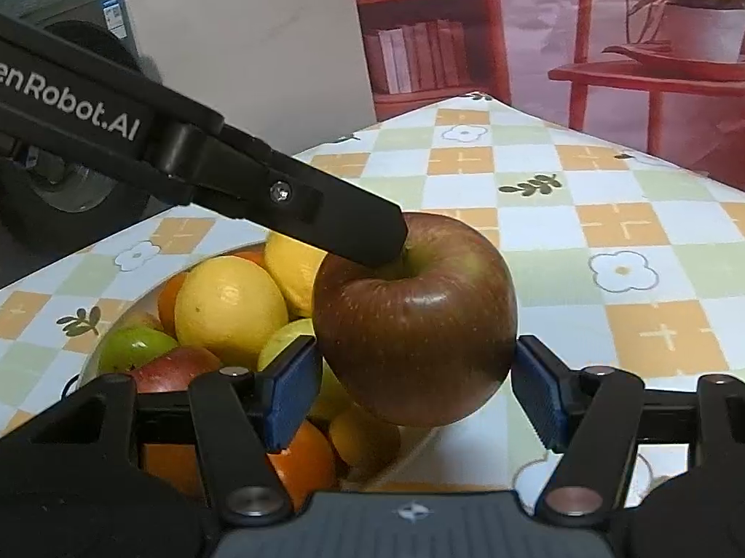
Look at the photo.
> Determine whether the dark red apple near (x=418, y=334) is narrower than 0.09 m. Answer yes or no.
yes
> distance camera the dark red apple near (x=418, y=334)
roughly 0.120 m
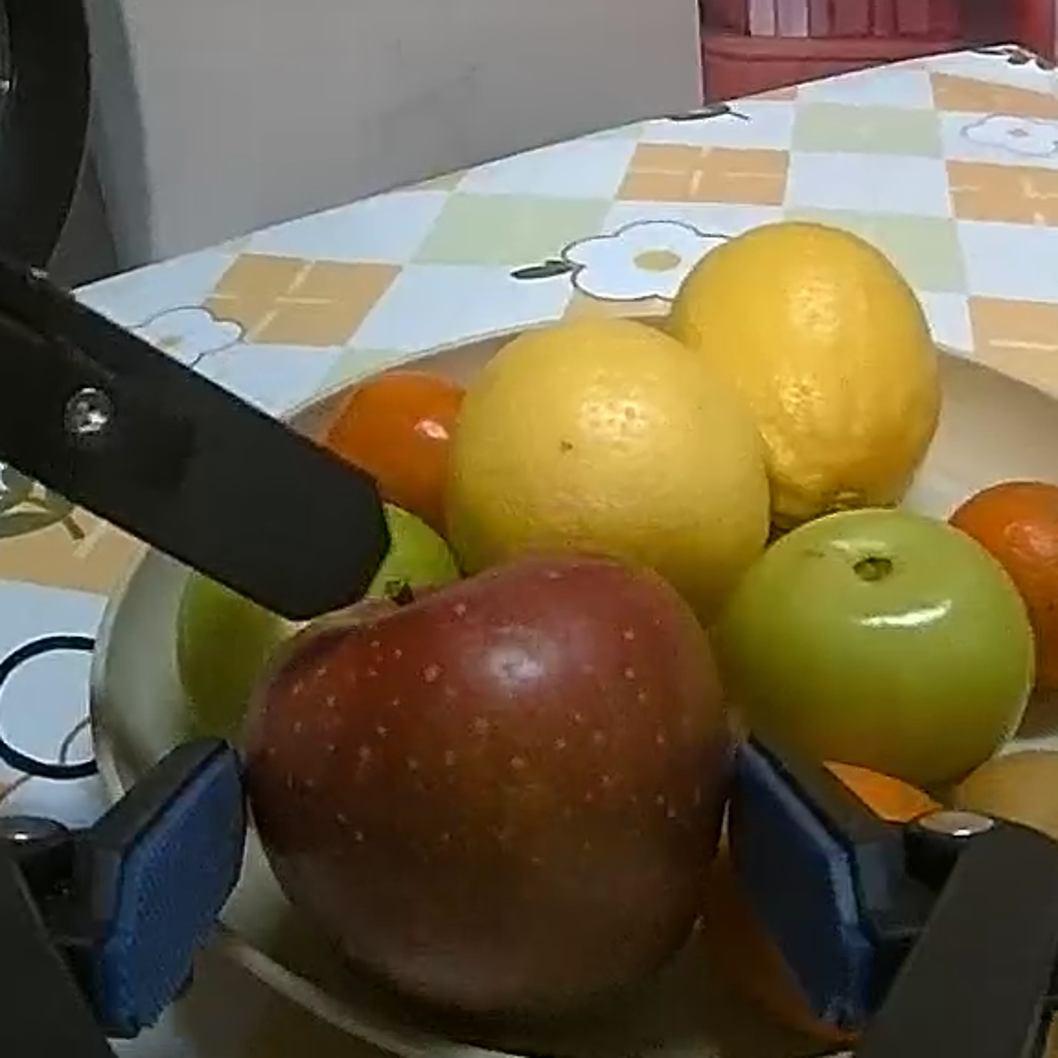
> distance camera the green apple near (x=871, y=637)
roughly 0.182 m
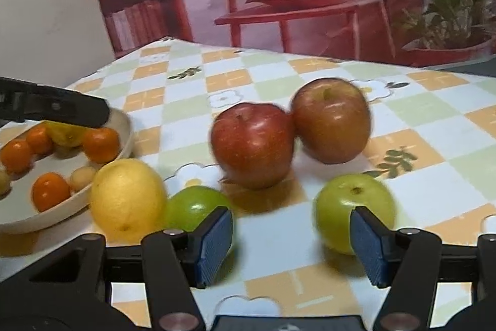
> distance camera the dark red apple near (x=250, y=136)
roughly 0.242 m
